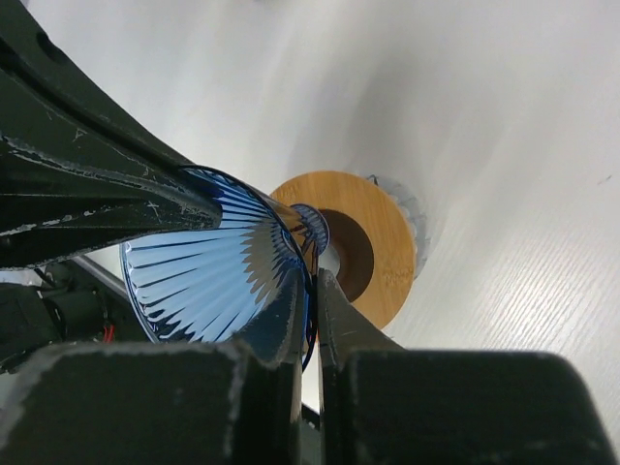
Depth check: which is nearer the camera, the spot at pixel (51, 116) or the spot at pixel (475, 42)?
the spot at pixel (51, 116)
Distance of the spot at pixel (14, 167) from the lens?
12 cm
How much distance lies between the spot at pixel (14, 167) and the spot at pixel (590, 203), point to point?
35 cm
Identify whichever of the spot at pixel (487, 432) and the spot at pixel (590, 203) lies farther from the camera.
the spot at pixel (590, 203)
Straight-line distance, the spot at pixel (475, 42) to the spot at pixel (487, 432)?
36 cm
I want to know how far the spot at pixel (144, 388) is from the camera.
3 cm
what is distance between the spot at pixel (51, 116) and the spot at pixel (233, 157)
31 cm
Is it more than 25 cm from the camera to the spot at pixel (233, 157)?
yes
